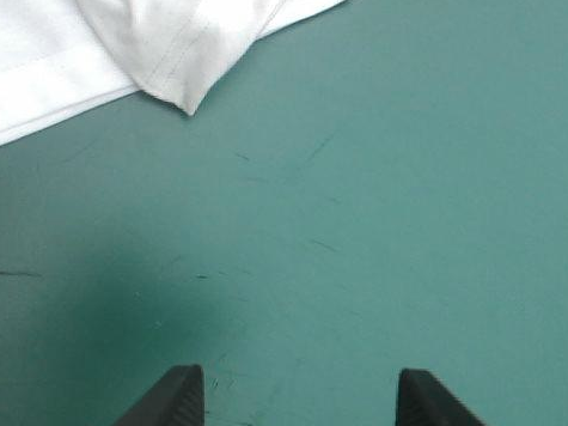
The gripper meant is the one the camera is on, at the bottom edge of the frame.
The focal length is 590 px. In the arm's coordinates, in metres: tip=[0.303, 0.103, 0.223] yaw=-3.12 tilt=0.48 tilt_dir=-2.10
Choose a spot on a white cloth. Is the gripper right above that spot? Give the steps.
White cloth: pixel (6, 66)
Going straight down, the gripper lands at: (210, 340)
Offset right in the image: about -0.084 m
Offset up in the image: about 0.109 m
Image right, in the arm's axes = (cos(yaw), sin(yaw)) = (cos(-3.12), sin(-3.12)) = (-1.000, -0.022)
Image up, in the arm's axes = (-sin(yaw), cos(yaw)) = (0.022, -1.000)
Move = offset right * image right + offset up * image up = -0.084 * (-1.000, -0.022) + 0.109 * (0.022, -1.000) = (0.086, -0.107) m
Target = tip + move = (0.303, 0.103) + (0.086, -0.107) = (0.389, -0.004) m
Length of the move = sqrt(0.086^2 + (-0.107)^2) = 0.137 m
Lined up (within 0.02 m)? 0.137 >= 0.02, so no
